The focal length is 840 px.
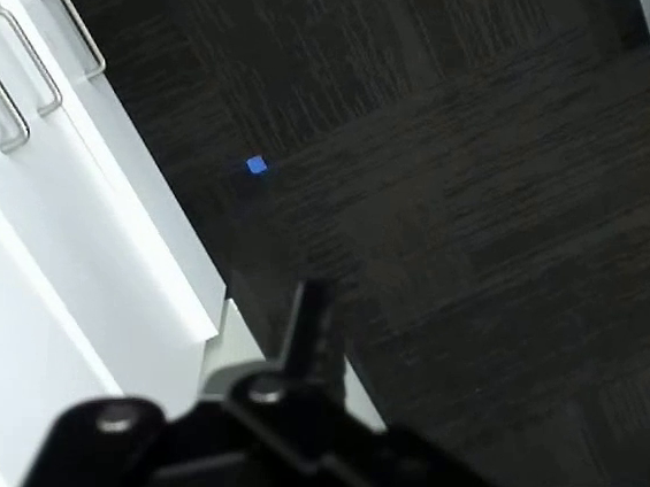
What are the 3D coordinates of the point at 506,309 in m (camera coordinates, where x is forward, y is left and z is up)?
(1.322, -0.290, -0.106)

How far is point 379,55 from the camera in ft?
3.86

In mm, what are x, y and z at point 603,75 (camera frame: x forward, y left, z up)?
(1193, -407, 246)

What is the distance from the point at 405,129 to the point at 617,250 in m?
0.39

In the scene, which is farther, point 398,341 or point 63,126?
point 398,341

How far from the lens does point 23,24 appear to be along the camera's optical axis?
89.0cm

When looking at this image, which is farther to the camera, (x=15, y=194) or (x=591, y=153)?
(x=591, y=153)

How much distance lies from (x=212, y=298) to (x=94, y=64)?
0.32 metres

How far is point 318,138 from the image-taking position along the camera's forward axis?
3.990ft

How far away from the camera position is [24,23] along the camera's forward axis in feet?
2.92

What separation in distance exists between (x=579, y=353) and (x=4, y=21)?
966 mm

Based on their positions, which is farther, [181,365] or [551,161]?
[551,161]

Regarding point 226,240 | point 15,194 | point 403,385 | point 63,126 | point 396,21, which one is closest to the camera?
point 15,194

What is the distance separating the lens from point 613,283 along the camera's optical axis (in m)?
1.31

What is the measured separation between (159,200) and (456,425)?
0.64 m

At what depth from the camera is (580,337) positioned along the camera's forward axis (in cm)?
134.2

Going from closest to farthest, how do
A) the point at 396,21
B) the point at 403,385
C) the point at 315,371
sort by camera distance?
the point at 315,371 < the point at 396,21 < the point at 403,385

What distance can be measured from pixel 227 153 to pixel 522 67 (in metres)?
0.44

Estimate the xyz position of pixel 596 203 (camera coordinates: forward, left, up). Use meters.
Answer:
(1.261, -0.418, 0.061)

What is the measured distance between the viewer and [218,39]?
3.812 feet

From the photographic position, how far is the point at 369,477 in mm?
91

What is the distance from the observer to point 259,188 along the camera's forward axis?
1.24 metres

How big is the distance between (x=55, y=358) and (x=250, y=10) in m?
0.72
